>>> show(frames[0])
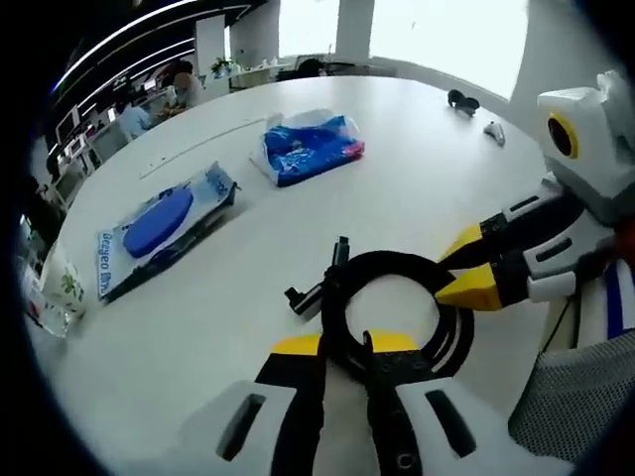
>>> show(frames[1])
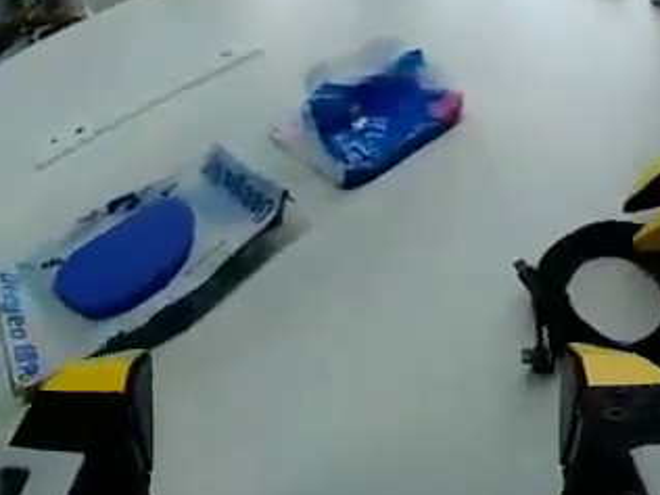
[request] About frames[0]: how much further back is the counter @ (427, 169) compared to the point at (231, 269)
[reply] 10.8 centimetres.
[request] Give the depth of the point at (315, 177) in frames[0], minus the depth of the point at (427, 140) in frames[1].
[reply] -9.1 centimetres.
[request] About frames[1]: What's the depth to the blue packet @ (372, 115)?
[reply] 33.3 centimetres.
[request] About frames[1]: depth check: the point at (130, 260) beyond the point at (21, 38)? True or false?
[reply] False.
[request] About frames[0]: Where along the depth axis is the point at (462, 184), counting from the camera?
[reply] 24.9 centimetres.
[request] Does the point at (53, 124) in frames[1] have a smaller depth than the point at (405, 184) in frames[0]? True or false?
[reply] False.
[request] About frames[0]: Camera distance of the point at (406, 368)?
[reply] 7.2 centimetres.
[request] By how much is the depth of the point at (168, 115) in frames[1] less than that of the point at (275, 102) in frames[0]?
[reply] 6.6 centimetres.
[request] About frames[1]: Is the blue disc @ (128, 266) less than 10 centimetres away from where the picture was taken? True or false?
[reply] False.
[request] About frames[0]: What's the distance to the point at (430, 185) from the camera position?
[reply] 23.7 centimetres.
